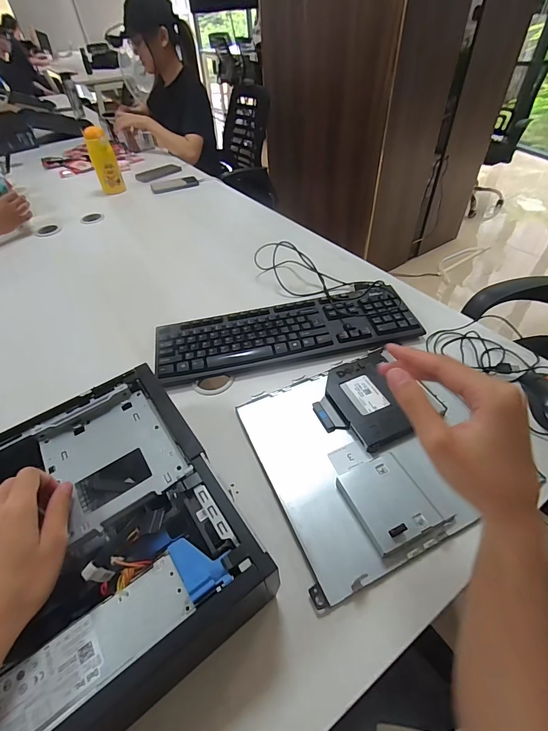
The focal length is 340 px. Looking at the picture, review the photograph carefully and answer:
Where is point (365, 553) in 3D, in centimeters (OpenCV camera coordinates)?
(9.5, 19.7, 35.8)

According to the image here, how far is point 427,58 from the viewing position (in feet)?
4.726

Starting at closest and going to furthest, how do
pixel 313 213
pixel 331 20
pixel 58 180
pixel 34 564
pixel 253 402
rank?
pixel 34 564
pixel 253 402
pixel 58 180
pixel 331 20
pixel 313 213

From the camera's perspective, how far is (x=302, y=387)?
0.521m

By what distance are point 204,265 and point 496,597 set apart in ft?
2.625

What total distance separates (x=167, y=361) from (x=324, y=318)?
0.889 ft

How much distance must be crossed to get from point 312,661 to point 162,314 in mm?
603

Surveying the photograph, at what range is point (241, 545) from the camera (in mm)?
291

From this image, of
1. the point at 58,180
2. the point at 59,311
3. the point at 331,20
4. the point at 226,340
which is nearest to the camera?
the point at 226,340

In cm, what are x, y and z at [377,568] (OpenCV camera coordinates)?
(10.5, 20.7, 34.8)

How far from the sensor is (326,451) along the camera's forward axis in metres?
0.449

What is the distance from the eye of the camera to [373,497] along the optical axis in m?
0.387

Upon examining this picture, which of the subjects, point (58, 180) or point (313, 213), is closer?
point (58, 180)

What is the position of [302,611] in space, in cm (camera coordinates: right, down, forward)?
(2.7, 23.8, 33.1)

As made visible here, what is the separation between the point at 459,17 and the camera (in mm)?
1431

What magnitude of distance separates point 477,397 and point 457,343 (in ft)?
1.226

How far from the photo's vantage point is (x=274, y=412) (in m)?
0.496

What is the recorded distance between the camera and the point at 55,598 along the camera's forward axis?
32.8cm

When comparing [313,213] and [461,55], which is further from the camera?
[313,213]

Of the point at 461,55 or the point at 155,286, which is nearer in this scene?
the point at 155,286

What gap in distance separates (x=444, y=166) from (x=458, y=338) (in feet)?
5.984

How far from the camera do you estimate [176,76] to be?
4.761 feet

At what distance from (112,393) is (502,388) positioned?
396 millimetres
